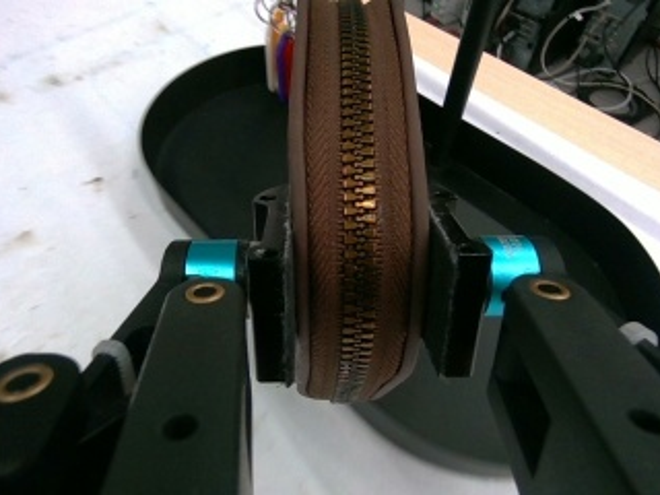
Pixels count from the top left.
The picture puts pixel (479,318) at a depth of 88 millimetres.
Between pixel (479,318) and pixel (590,81), the distance is 1579 millimetres.
The estimated depth of pixel (157,225) from the camera is 248 millimetres.
Subtracting the depth of pixel (483,384) from that of pixel (590,81) gives 1175 millimetres.
